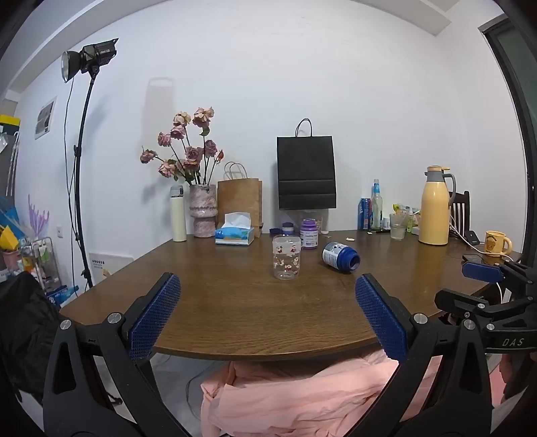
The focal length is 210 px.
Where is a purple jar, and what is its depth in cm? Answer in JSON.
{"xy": [309, 234], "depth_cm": 68.9}
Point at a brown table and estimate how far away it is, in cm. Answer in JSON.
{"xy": [235, 303], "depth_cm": 34.8}
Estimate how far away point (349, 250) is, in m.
0.465
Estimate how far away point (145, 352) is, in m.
0.060
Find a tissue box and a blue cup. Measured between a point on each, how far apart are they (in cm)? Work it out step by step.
Tissue box: pixel (235, 234), depth ≈ 75.4 cm
Blue cup: pixel (341, 259), depth ≈ 45.9 cm
Offset across the image ≈ 29.2 cm
Depth offset = 75.4 - 45.9 = 29.5 cm
Distance = √(offset across the image² + depth offset²) = √(29.2² + 29.5²) = 41.5 cm
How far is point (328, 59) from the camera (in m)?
0.921
